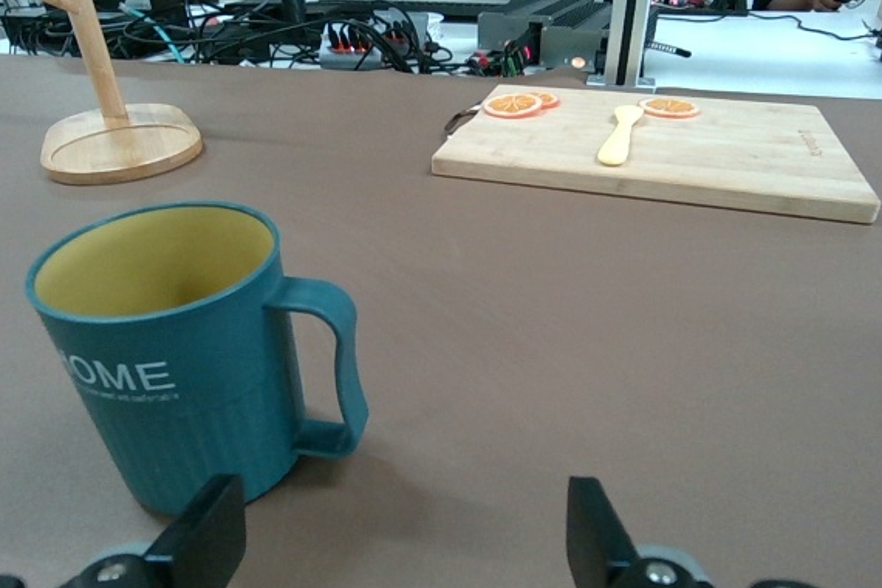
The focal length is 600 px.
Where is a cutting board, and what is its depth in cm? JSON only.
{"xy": [755, 157], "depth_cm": 48.4}
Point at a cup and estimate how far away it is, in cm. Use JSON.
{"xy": [195, 412], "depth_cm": 20.0}
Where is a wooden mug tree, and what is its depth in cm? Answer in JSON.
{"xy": [113, 143], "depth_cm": 56.4}
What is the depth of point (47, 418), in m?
0.275
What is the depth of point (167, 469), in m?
0.211
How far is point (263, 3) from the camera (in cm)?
102.3
